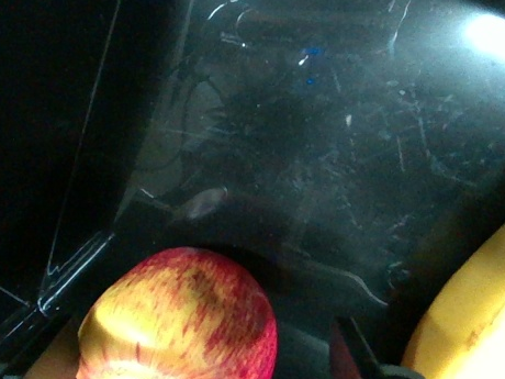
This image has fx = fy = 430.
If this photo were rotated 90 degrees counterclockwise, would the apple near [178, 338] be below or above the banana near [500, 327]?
below
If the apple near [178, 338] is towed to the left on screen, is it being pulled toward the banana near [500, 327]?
no
